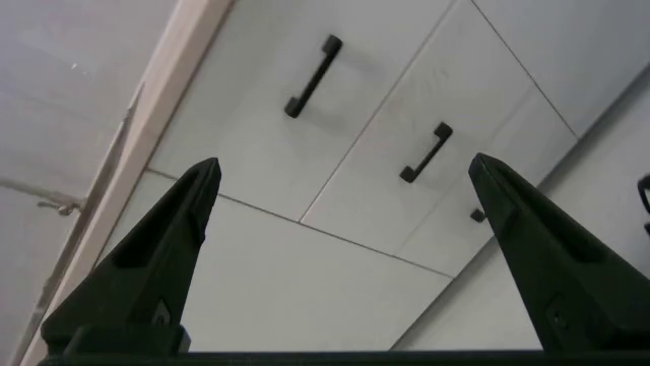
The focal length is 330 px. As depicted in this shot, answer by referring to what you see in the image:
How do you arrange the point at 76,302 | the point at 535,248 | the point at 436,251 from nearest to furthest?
the point at 76,302
the point at 535,248
the point at 436,251

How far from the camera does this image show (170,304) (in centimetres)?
8.7

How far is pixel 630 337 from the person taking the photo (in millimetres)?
66

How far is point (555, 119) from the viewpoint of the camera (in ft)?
1.810

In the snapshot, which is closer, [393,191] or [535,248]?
[535,248]

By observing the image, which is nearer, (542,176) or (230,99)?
(230,99)

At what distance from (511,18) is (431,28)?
0.123m

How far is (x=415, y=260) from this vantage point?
597 millimetres

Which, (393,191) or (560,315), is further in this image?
(393,191)

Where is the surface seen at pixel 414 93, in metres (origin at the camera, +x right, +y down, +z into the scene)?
(0.116, -0.126, 0.437)

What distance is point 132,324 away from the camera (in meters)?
0.065

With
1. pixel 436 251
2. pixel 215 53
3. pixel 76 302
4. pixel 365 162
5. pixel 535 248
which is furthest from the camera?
pixel 436 251

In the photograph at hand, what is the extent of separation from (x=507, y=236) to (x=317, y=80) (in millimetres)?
304

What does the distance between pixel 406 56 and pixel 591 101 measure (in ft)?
1.250

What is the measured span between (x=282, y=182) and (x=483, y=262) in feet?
1.539

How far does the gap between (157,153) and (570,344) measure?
14.81 inches

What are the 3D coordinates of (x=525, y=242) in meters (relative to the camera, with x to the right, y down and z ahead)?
(0.059, 0.016, 0.099)

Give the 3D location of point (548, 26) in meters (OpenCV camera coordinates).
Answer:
(0.309, -0.226, 0.461)

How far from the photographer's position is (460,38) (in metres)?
0.422

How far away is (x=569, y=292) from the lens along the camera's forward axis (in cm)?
8.1

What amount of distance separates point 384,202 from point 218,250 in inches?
9.79

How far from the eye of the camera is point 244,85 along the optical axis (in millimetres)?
361

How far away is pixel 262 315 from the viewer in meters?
0.540
